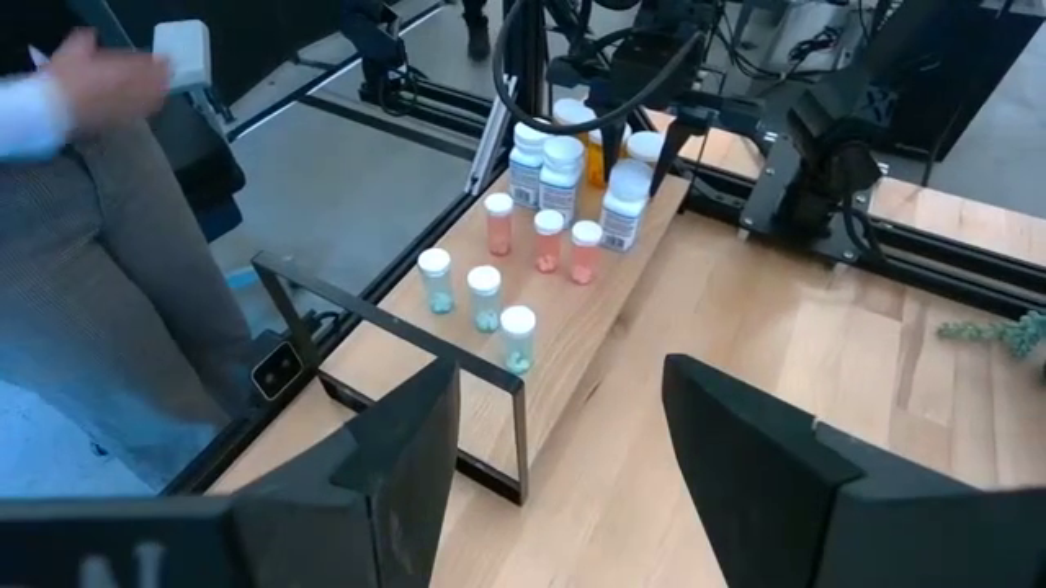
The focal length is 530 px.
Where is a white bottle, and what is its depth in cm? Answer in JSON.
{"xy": [564, 149], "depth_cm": 50.7}
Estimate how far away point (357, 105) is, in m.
2.421
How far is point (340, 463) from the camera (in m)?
0.063
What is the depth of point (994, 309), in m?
0.532
